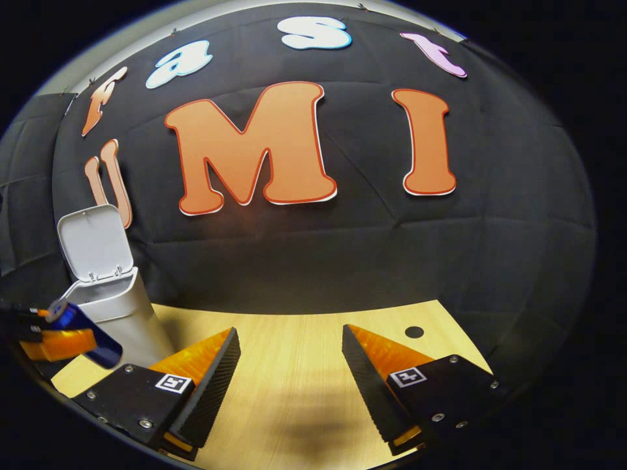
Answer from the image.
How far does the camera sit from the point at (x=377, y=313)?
roughly 64.0 cm
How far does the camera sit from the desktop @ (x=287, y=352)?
roughly 47.1 cm
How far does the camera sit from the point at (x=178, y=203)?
roughly 50.7 cm
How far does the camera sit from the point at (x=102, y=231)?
roughly 35.1 cm
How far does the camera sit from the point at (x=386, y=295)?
roughly 63.6 cm
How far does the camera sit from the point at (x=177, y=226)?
roughly 53.1 cm
